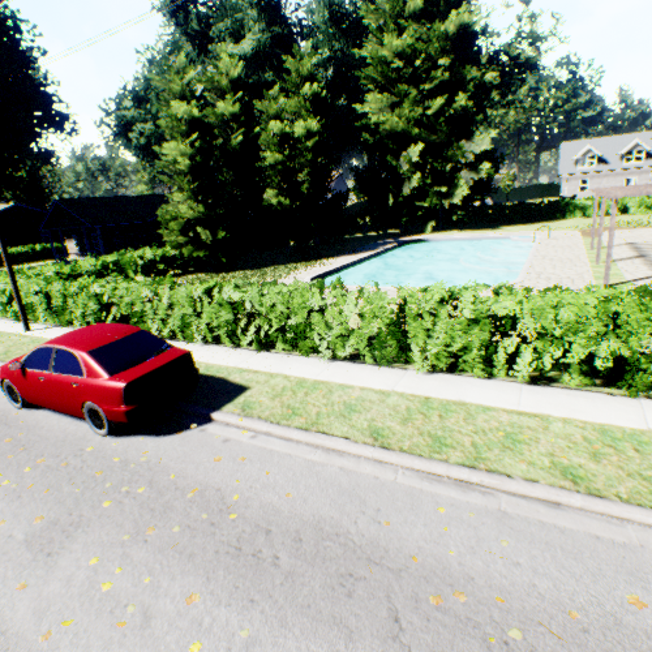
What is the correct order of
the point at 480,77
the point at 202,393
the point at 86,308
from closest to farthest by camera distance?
the point at 202,393, the point at 86,308, the point at 480,77

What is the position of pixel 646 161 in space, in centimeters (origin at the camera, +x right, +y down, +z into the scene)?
(4025, -2079, 5432)

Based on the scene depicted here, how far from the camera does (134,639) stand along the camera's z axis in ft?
12.6

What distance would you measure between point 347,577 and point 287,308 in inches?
299

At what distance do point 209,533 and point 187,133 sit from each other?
24821 millimetres

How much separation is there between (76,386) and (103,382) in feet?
2.44

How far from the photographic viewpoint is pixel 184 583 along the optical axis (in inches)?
174

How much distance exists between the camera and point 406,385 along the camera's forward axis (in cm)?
849

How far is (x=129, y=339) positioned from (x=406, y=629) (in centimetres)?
669

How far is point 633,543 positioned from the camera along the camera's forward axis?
4630 millimetres

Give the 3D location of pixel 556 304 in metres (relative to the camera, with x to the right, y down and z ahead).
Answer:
(4.35, -0.41, 8.12)

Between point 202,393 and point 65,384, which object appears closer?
point 65,384

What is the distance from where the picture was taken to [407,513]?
5241mm

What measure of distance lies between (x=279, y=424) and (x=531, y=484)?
3922 mm

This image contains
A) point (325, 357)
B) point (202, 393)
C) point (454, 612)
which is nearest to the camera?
point (454, 612)

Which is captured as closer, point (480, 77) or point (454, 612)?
point (454, 612)

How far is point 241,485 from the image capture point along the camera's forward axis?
19.5ft

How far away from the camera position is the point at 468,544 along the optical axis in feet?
15.5

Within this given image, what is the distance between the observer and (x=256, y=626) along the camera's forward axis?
392cm

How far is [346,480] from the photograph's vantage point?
5918 mm

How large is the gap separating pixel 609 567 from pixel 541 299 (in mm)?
4558

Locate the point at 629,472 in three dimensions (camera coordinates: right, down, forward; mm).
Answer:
(3890, 1890, 5546)

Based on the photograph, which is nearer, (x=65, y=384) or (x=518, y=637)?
(x=518, y=637)
